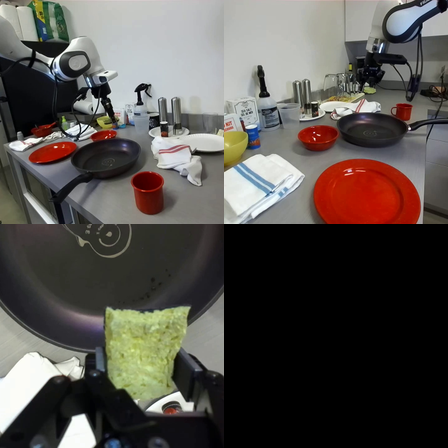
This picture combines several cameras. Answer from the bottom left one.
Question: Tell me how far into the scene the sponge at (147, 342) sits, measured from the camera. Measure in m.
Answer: About 0.147 meters from the camera.

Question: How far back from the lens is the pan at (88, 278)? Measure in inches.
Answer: That's 12.7 inches.

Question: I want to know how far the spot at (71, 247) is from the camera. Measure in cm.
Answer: I'd say 29.7 centimeters.

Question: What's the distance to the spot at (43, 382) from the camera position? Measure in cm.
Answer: About 39.7 centimeters.

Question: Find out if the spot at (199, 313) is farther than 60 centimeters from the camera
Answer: no

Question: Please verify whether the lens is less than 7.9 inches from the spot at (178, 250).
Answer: no

